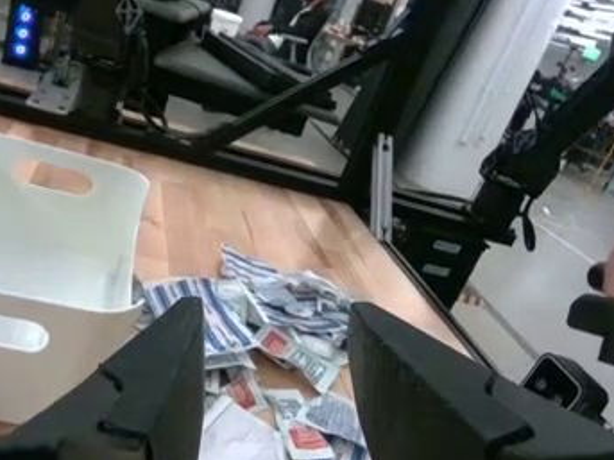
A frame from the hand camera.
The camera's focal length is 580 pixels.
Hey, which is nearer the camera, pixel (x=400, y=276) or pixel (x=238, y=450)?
pixel (x=238, y=450)
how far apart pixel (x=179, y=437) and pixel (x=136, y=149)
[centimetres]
68.5
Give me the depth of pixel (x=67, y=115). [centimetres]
67.7
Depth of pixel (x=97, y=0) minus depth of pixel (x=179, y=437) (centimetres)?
53.6
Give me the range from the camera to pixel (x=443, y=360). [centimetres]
8.3
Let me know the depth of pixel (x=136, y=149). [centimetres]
71.8
